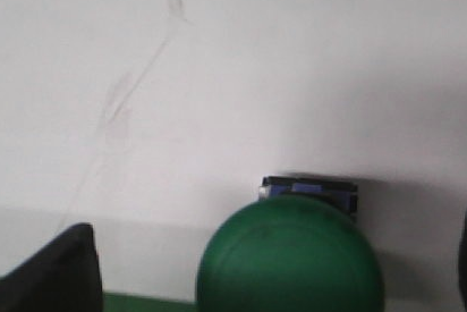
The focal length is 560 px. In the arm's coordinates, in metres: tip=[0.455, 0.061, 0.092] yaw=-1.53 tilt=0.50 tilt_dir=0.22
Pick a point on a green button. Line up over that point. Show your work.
Green button: pixel (291, 284)
Going straight down, the gripper lands at: (289, 258)
Gap right in the image: about 0.000 m
Gap up in the image: about -0.005 m
Image right, in the arm's axes = (cos(yaw), sin(yaw)) = (cos(-1.53), sin(-1.53)) = (0.041, -0.999)
Image up, in the arm's axes = (-sin(yaw), cos(yaw)) = (0.999, 0.041)
Move = gap right * image right + gap up * image up = 0.000 * (0.041, -0.999) + (-0.005) * (0.999, 0.041) = (-0.005, 0.000) m
Target = tip + move = (0.455, 0.061) + (-0.005, 0.000) = (0.450, 0.061) m
Distance to move = sqrt((-0.005)^2 + 0.000^2) = 0.005 m
Already lined up (within 0.02 m)? 0.005 < 0.02, so yes
